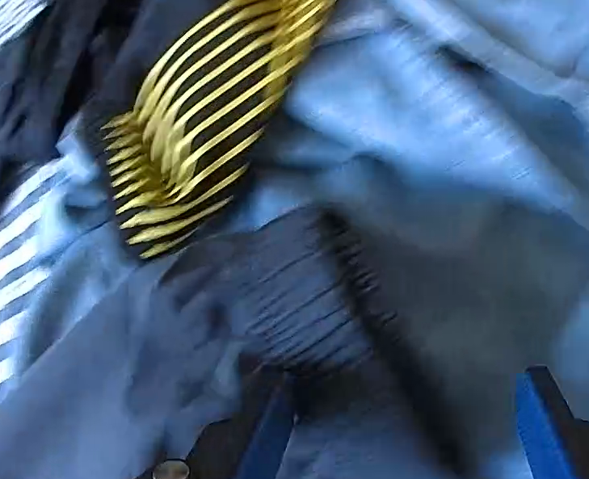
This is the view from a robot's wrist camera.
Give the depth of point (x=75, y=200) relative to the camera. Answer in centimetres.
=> 20.9 cm
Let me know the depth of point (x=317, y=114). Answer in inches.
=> 7.1 in
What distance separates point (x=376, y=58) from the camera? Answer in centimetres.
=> 17.6 cm
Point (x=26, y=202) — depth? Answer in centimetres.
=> 27.3 cm
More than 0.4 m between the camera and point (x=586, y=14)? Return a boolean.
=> false
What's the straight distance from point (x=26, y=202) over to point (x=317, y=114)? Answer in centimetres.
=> 19.9 cm
